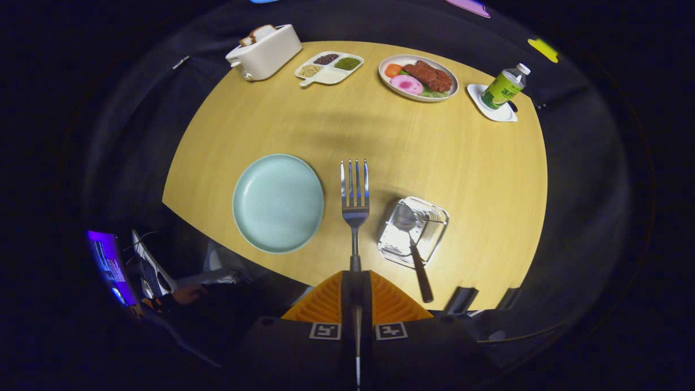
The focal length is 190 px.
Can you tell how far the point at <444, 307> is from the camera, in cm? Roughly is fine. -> 29 cm
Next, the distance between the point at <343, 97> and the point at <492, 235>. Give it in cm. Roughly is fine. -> 48 cm
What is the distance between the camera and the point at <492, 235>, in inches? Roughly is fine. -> 12 in
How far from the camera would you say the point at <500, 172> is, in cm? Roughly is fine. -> 30 cm
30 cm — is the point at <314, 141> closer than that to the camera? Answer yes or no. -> no
